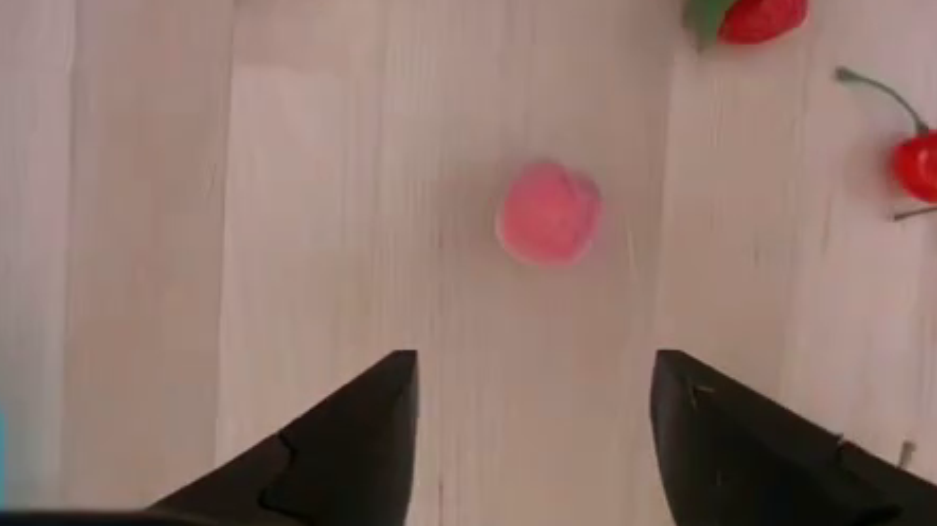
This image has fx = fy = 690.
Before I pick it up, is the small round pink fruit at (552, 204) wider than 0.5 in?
Yes.
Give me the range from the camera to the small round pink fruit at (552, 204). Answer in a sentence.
The small round pink fruit at (552, 204) appears at a camera distance of 19.9 cm.
